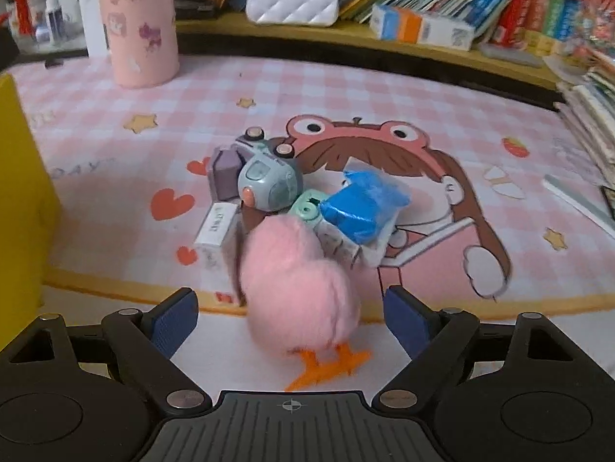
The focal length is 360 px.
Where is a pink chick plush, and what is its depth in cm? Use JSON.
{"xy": [301, 300], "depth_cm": 15.4}
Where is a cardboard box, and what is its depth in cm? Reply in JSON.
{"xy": [218, 243], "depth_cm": 17.1}
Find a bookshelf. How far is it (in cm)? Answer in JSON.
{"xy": [345, 33], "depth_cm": 45.5}
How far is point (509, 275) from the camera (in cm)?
23.3
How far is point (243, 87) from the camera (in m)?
0.401
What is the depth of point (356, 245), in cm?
22.1
